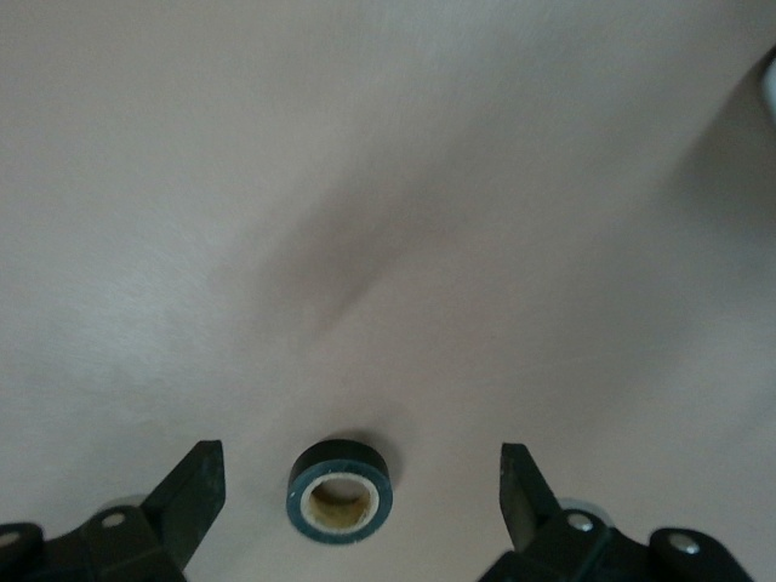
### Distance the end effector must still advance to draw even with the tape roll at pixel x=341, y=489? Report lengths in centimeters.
7.9 cm.

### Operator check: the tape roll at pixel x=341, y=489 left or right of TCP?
Left.

